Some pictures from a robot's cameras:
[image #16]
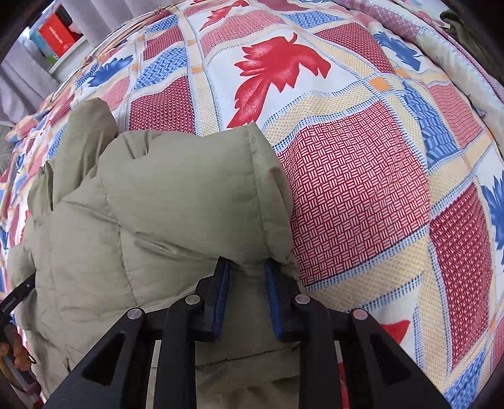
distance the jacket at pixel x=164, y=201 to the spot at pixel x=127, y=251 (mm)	44
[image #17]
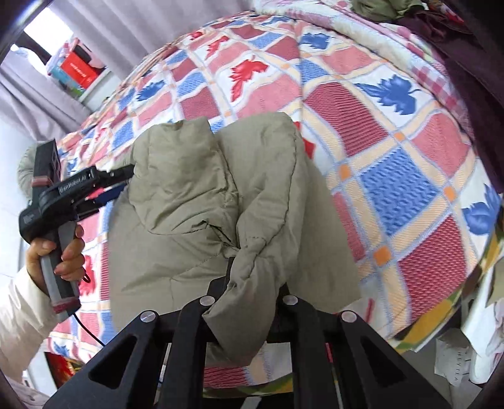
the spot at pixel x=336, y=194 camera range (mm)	223
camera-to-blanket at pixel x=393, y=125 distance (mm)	216
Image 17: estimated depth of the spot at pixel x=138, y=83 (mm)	617
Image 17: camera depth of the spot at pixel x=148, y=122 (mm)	499
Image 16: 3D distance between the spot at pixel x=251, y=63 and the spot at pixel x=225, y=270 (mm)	211
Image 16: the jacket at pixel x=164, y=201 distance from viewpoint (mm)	99
